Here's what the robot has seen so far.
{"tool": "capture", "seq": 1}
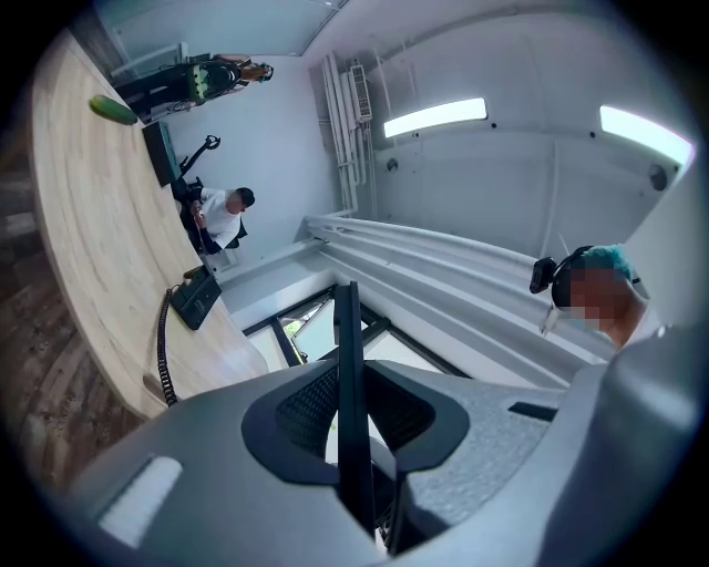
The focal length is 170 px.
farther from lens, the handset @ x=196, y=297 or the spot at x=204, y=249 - The spot at x=204, y=249
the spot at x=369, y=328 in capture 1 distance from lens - 143cm
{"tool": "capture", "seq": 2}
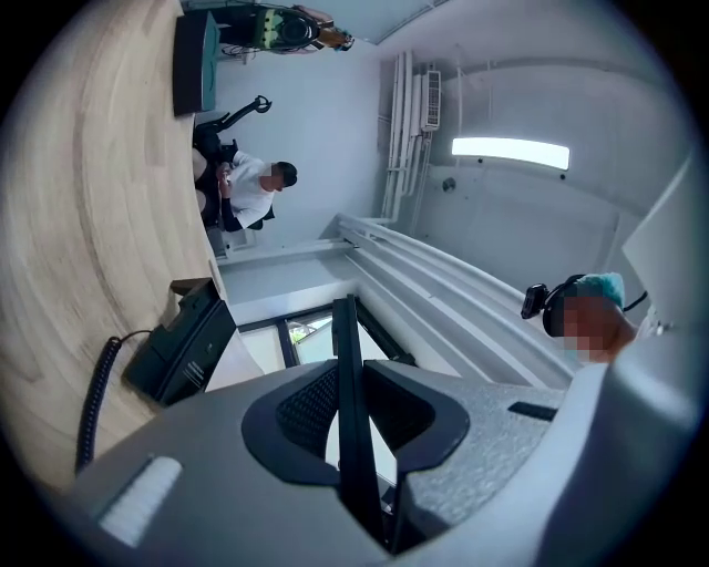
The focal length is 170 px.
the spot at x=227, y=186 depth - 82cm
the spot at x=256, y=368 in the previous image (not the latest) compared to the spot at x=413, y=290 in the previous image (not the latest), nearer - The spot at x=256, y=368 in the previous image (not the latest)
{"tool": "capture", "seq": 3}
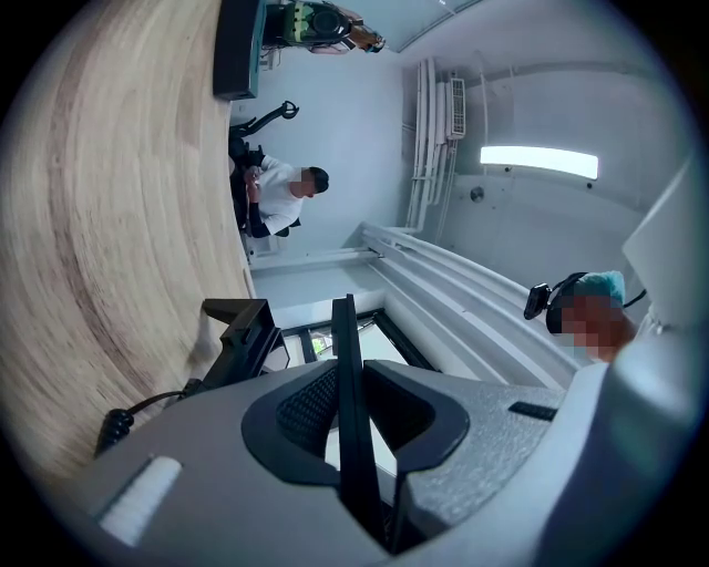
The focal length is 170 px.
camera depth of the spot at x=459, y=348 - 102cm
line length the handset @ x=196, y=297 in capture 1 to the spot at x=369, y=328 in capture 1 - 127cm
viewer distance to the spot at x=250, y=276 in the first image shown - 218cm
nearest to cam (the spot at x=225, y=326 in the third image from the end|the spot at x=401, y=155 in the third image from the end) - The spot at x=225, y=326 in the third image from the end
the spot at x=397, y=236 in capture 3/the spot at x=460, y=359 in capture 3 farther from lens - The spot at x=397, y=236 in capture 3
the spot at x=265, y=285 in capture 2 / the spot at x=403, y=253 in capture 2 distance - 143cm
